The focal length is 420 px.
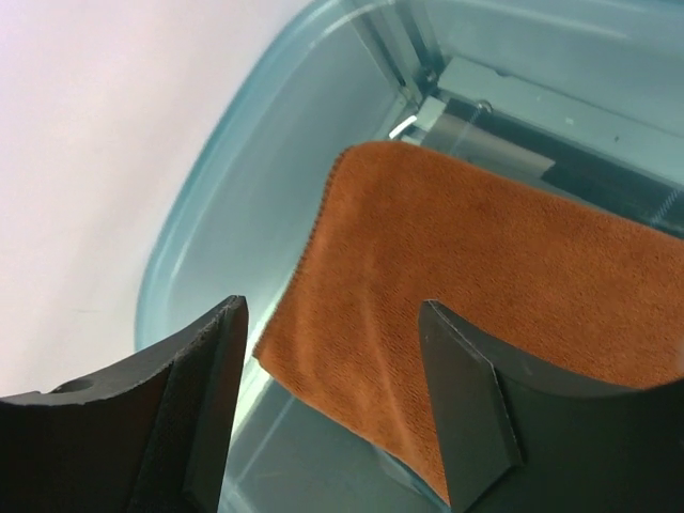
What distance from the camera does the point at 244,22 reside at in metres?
0.198

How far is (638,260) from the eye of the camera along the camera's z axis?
0.576 ft

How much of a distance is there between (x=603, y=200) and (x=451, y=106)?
9.8 cm

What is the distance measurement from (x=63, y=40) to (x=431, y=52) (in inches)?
7.19

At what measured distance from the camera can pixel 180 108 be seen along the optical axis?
0.647ft

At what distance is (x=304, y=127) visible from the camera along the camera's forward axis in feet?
0.791

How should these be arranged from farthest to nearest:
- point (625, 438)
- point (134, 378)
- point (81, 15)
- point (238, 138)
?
point (238, 138)
point (81, 15)
point (134, 378)
point (625, 438)

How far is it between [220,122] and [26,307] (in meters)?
0.128

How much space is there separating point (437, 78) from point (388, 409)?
0.193 m

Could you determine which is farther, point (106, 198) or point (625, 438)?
point (106, 198)

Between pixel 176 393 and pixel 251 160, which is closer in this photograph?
pixel 176 393

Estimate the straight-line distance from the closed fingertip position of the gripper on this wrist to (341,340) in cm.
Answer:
7.8

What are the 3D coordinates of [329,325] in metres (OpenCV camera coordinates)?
(-0.007, 0.036, 0.227)

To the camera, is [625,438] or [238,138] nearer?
[625,438]

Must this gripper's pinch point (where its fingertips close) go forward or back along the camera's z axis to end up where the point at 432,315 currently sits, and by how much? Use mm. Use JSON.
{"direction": "back", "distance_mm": 20}

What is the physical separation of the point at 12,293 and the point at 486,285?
21.3 cm

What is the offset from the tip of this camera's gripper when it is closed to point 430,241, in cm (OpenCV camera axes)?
(4.6, -2.7, 5.4)

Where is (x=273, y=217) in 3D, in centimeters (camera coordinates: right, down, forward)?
(-4.2, -2.5, 25.3)

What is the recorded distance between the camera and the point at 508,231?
0.192m

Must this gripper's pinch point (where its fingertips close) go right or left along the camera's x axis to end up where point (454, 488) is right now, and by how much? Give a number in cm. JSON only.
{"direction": "right", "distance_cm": 3.2}

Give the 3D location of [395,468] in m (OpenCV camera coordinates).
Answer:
(0.029, 0.114, 0.226)

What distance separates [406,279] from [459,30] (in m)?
0.125

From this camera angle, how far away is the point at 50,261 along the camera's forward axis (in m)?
0.190

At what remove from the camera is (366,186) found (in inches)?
8.78

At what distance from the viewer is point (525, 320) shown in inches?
7.26

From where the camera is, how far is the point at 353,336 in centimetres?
22.0

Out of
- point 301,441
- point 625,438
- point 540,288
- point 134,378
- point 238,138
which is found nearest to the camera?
point 625,438
